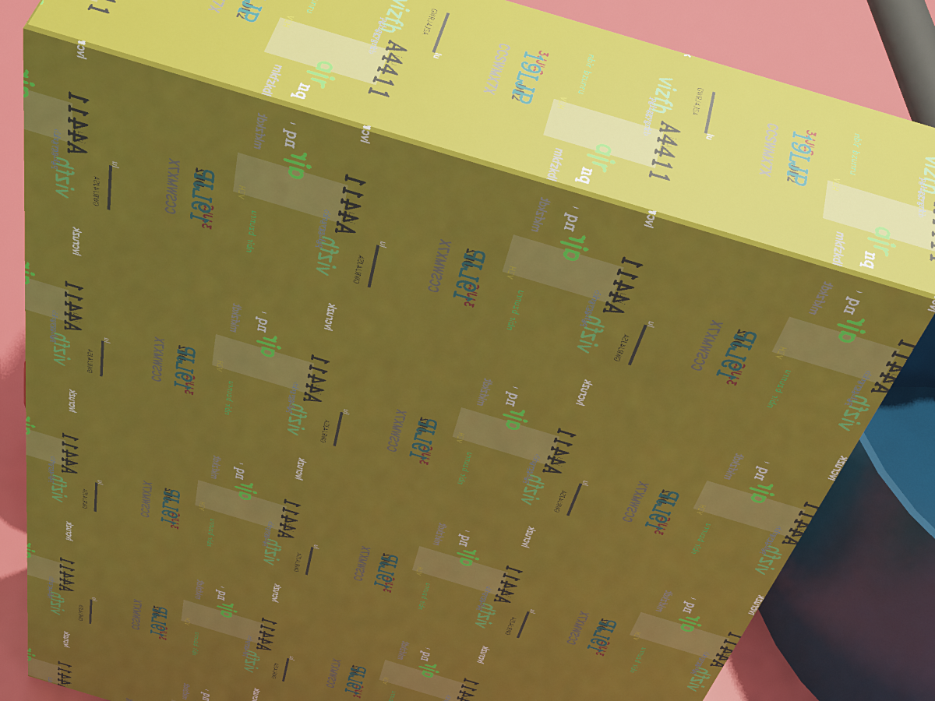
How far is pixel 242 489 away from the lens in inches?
19.61

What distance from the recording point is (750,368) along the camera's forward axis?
1.364 ft

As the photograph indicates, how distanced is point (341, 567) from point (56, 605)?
11.0 cm

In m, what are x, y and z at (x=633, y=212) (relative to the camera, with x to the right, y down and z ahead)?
(0.036, -0.030, 0.388)

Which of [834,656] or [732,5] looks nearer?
[834,656]

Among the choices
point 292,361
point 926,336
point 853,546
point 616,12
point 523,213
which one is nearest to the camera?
point 523,213

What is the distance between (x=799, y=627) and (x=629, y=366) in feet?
0.867

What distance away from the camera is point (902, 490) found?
2.389ft

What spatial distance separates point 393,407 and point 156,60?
115 millimetres

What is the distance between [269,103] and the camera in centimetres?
38.8

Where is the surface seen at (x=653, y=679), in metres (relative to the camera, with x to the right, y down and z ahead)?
(0.055, 0.097, 0.523)

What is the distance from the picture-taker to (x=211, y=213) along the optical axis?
0.418 meters

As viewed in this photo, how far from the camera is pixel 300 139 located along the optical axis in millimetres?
394

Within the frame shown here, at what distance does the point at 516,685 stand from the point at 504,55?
0.708ft

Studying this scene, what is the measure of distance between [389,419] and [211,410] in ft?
0.164

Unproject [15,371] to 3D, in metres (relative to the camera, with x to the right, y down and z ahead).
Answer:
(-0.175, 0.008, 0.688)

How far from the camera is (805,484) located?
44.2cm

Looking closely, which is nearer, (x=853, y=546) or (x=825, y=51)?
(x=853, y=546)

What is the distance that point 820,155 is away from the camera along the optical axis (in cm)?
40.9

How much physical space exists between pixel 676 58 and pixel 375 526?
0.159 meters

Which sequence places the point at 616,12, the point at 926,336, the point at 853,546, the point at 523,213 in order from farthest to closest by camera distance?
the point at 616,12 > the point at 926,336 > the point at 853,546 > the point at 523,213

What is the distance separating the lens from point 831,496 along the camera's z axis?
0.616m
